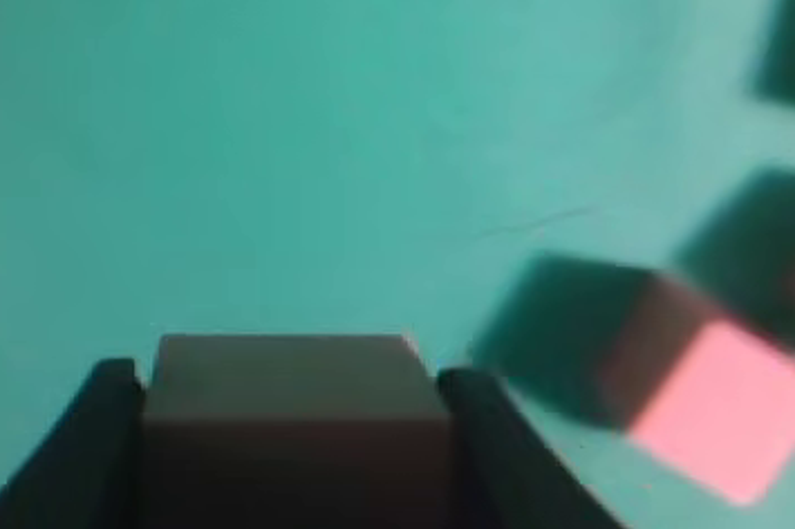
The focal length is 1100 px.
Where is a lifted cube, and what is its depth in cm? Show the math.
Pixel: (290, 487)
Edge pixels: (139, 516), (451, 516)
Size in pixels = 451 - 139 = 312 px
Physical size ≈ 3.0 cm
Distance = focal length × physical size / size in pixels = 1100 × 3.0 / 312 = 10.6 cm
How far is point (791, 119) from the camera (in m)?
0.237
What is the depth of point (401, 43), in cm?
23.2
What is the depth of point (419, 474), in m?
0.105
